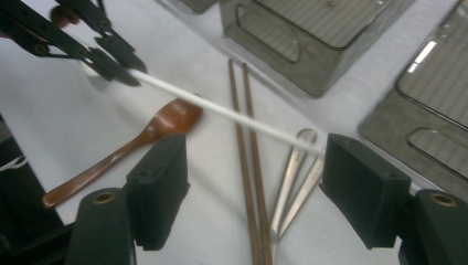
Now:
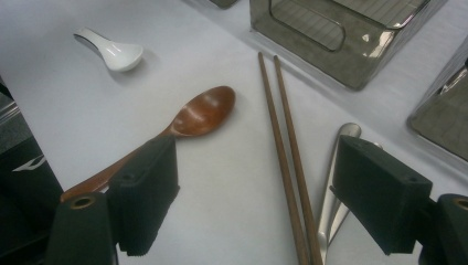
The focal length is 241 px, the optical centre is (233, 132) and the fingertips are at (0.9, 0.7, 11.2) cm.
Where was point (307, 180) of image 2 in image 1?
[264, 182]
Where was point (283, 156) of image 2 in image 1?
[244, 160]
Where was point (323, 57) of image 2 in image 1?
[286, 67]
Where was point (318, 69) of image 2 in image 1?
[283, 76]
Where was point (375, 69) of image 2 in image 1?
[330, 79]
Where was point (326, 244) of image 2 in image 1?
[277, 238]
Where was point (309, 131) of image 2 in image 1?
[270, 137]
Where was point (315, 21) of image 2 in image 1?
[276, 34]
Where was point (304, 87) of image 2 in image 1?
[268, 94]
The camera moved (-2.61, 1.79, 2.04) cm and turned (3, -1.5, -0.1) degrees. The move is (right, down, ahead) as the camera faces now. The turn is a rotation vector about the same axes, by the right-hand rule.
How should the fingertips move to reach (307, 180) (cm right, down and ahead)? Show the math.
Same point in image 1: (264, 182)
Lens distortion: small
Corrected for the turn = (264, 182) rotated by (-3, 1.5, 0.1) degrees = (271, 196)
Parallax in x = 271 - 307 = -36 px
Pixels from centre = 271 - 233 = 38 px
Depth = (focal length * move right - pixels from centre * move ahead) / parallax = (241 * (-2.61) - 38 * 2.04) / (-36) = (-629.01 - 77.52) / (-36) = -706.53 / (-36) = 19.6 cm
Right of the camera = (x - centre x) * depth / focal length = (307 - 233) * 19.6 / 241 = 6.0 cm
Down from the camera = (y - centre y) * depth / focal length = (180 - 132) * 19.6 / 241 = 3.9 cm
Offset = (right, down, depth) - fingertips = (6.0, 3.9, 19.6) - (0.9, 0.7, 11.2) = (5.1, 3.2, 8.4) cm
Between the fingers? no
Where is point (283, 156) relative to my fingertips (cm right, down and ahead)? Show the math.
Same point in image 1: (244, 160)
Lens distortion: small
Corrected for the turn = (244, 160) rotated by (-3, 1.5, 0.1) degrees = (250, 173)
Parallax in x = 250 - 283 = -33 px
Pixels from centre = 250 - 233 = 17 px
Depth = (focal length * move right - pixels from centre * move ahead) / parallax = (241 * (-2.61) - 17 * 2.04) / (-33) = (-629.01 - 34.68) / (-33) = -663.69 / (-33) = 20.1 cm
Right of the camera = (x - centre x) * depth / focal length = (283 - 233) * 20.1 / 241 = 4.2 cm
Down from the camera = (y - centre y) * depth / focal length = (156 - 132) * 20.1 / 241 = 2.0 cm
Offset = (right, down, depth) - fingertips = (4.2, 2.0, 20.1) - (0.9, 0.7, 11.2) = (3.3, 1.3, 8.9) cm
Between the fingers? no
